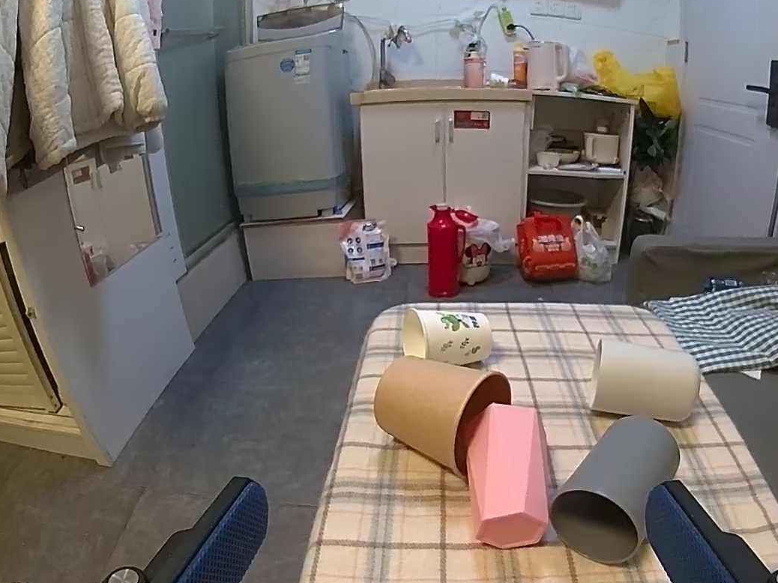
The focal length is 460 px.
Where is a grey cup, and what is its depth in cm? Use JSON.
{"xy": [632, 446], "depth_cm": 31.2}
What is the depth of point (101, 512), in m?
0.858
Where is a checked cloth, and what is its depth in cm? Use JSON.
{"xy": [757, 327], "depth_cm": 89.4}
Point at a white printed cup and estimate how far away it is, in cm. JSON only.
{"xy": [432, 334], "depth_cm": 46.0}
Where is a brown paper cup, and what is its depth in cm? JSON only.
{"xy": [428, 405], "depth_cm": 34.1}
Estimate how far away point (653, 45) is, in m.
1.816
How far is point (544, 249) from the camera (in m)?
1.871
